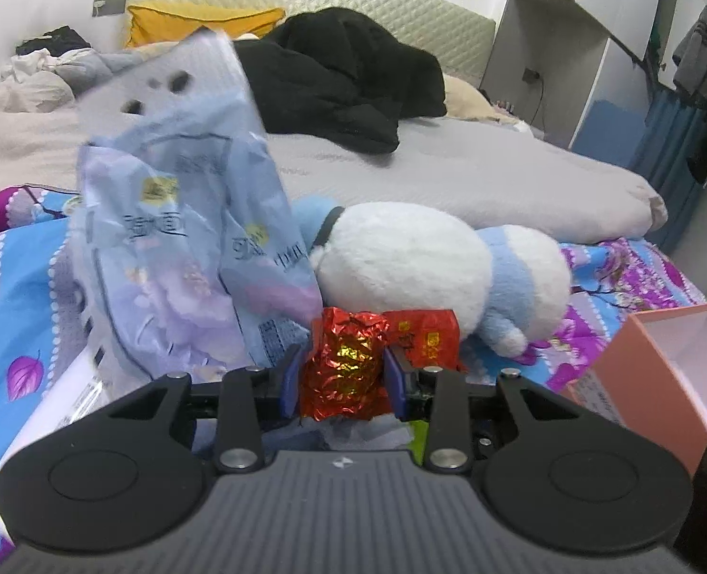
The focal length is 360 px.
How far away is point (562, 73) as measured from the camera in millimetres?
1504

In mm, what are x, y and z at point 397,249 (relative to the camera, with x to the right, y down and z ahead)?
(29, -25, 232)

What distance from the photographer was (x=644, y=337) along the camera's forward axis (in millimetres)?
194

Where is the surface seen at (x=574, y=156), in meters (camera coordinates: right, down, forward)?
(0.624, -0.358, 0.811)

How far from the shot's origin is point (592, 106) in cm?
140.5

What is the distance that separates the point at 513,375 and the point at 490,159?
60.6 cm

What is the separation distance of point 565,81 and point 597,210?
1.562 meters

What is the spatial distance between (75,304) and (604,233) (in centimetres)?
77.4

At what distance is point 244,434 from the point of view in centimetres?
6.9

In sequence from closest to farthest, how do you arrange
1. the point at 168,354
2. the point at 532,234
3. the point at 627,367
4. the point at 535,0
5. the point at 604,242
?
the point at 168,354 → the point at 627,367 → the point at 532,234 → the point at 604,242 → the point at 535,0

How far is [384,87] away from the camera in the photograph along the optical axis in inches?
24.02

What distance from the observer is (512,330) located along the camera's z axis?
0.876 ft

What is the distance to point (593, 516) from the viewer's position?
39mm

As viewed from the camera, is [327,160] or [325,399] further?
[327,160]

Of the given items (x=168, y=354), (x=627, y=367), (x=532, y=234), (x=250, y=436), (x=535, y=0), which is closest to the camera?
(x=250, y=436)

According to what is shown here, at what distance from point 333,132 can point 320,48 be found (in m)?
0.225

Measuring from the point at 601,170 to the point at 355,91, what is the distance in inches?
28.92

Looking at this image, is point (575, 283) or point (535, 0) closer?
point (575, 283)

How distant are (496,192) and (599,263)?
0.192 metres

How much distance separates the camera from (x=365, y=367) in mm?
149

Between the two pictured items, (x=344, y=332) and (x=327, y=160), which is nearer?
(x=344, y=332)

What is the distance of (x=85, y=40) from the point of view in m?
0.990

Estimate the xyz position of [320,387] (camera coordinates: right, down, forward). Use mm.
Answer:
(-14, 43, 147)
